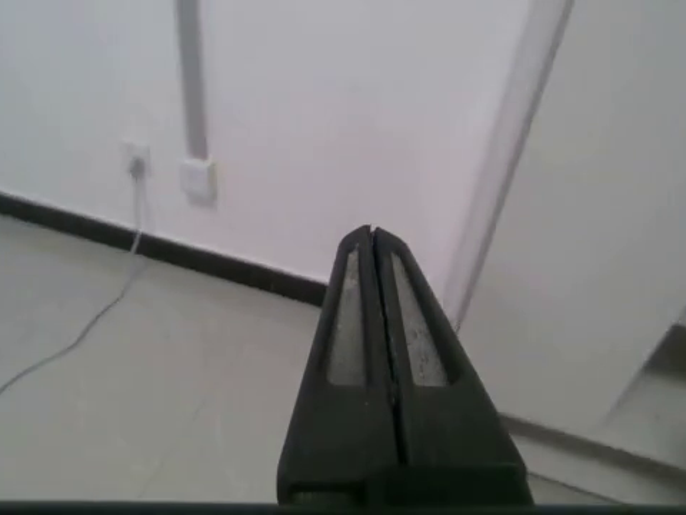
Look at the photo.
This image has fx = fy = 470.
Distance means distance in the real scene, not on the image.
how far away is point (69, 148) from point (256, 364)
Answer in a sentence.
=> A string stretched from point (256, 364) to point (69, 148) would measure 68.7 cm.
Give me the range from the camera to point (259, 223). Answer in a sentence.
=> From where the picture was taken, point (259, 223) is about 106.6 cm away.
What's the depth of point (82, 179) in this frame? Answer in a sentence.
=> The depth of point (82, 179) is 113.3 cm.
Do you think point (69, 148) or point (370, 85) is closer to the camera? Answer in a sentence.
=> Looking at point (69, 148) and point (370, 85), the camera sits closer to point (370, 85).
